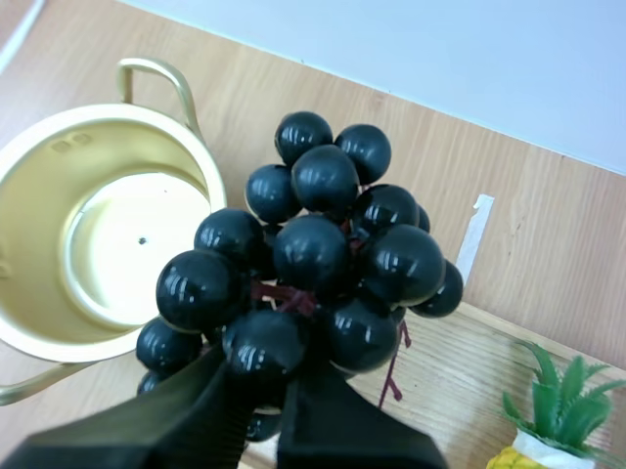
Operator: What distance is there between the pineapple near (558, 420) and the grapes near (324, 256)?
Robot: 19.6 centimetres
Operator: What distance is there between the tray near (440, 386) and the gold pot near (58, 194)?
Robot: 31.1 centimetres
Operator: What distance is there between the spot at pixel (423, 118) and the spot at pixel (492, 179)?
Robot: 7.6 centimetres
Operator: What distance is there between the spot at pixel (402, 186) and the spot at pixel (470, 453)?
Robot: 19.7 centimetres
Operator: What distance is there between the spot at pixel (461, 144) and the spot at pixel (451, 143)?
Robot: 0.8 centimetres
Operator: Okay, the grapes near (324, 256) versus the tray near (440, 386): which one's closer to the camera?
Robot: the grapes
